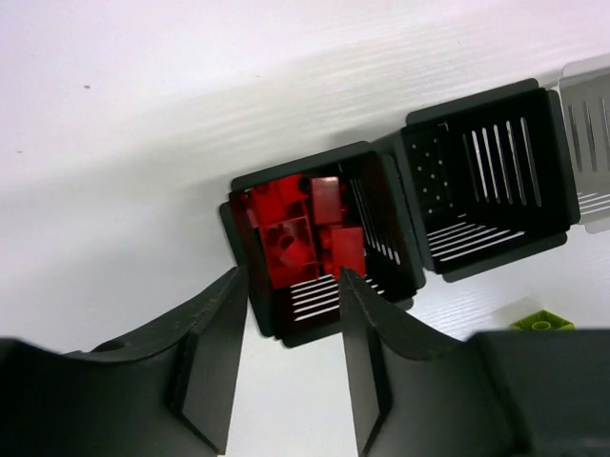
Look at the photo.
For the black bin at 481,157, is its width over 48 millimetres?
yes
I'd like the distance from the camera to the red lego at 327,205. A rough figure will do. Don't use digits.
two hundred forty-nine millimetres
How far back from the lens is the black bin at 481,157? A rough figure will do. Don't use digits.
two hundred fifty millimetres
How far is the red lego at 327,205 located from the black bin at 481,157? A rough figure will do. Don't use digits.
one hundred nine millimetres
